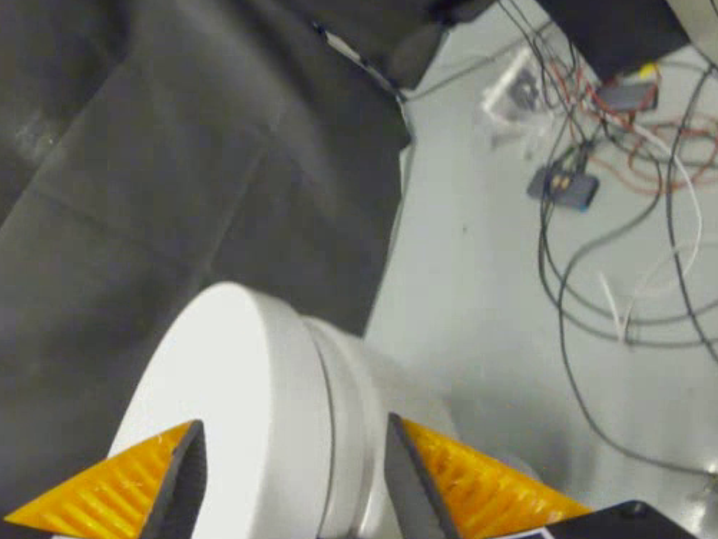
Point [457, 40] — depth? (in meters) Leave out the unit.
1.096
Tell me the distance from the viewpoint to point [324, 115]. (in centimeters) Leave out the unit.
102.7
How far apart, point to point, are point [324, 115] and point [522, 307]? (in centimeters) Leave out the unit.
67.8
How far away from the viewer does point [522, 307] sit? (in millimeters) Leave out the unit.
650
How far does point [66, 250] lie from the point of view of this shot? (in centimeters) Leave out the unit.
64.4
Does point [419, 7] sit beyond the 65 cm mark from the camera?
Yes.
